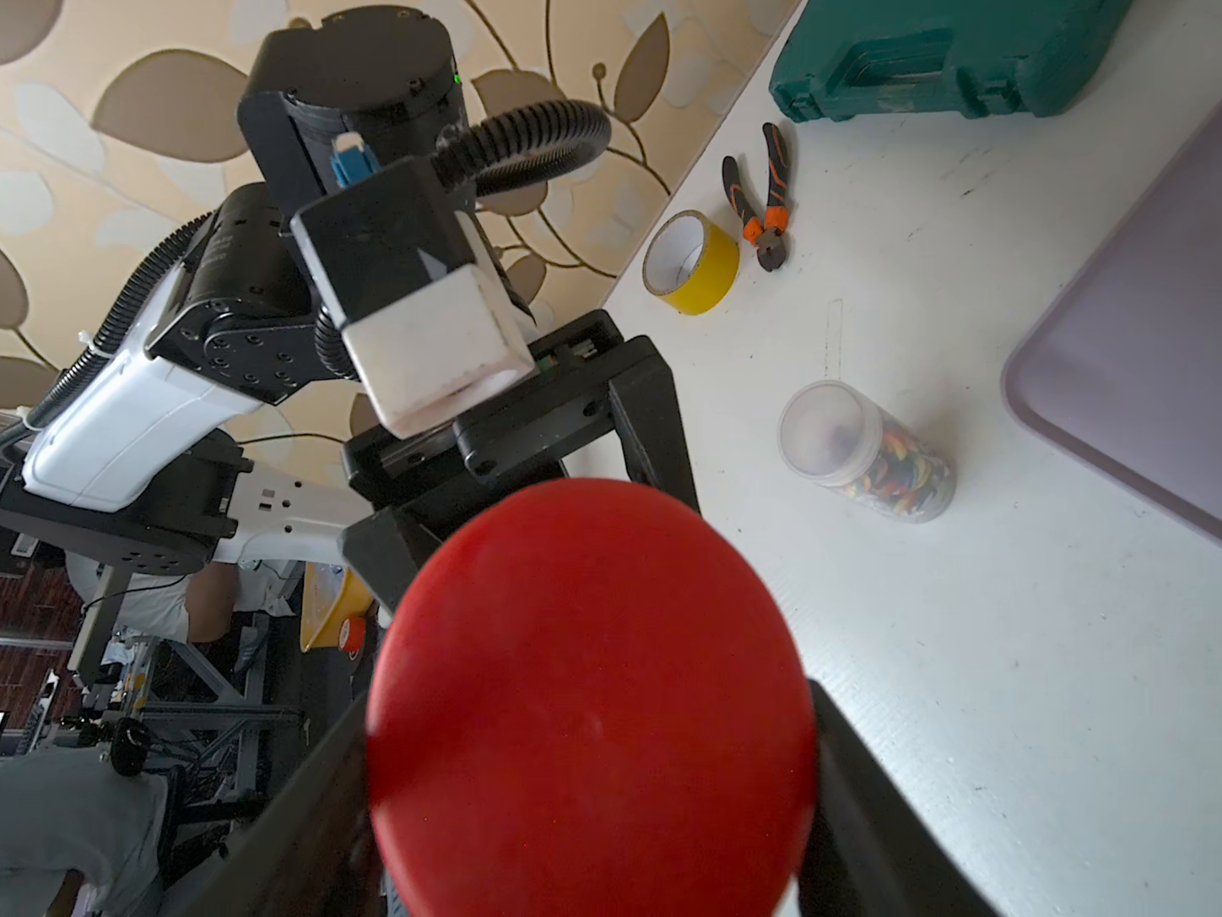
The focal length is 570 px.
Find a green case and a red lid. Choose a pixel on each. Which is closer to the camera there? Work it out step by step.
Green case: pixel (963, 11), depth ≈ 39.7 cm
Red lid: pixel (592, 714), depth ≈ 8.2 cm
Comparison: 8.2 < 39.7
Closer to the camera: red lid
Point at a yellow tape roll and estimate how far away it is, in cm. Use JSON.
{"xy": [693, 257], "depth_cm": 59.6}
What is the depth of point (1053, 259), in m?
0.36
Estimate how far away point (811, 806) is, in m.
0.08
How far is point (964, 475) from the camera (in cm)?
36.1
